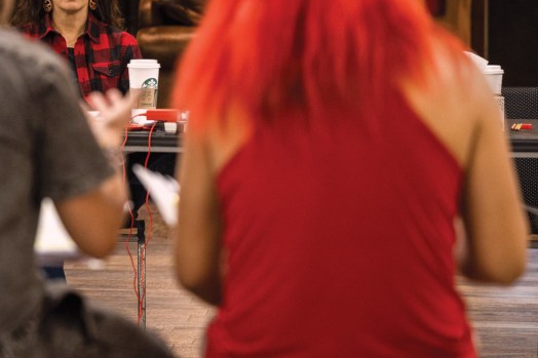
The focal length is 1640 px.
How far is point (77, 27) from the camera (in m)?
4.976
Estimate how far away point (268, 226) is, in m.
2.522
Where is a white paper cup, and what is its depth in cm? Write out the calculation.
Position in the image: (144, 81)
Edges: (142, 60), (147, 108)
Apparent size = sqrt((147 - 142)**2 + (108 - 60)**2) = 48 px
True size ~ 13.2 cm
Distance from the camera = focal length * true size / apparent size = 1640 * 13.2 / 48 = 451.0 cm
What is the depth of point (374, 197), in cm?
249.7
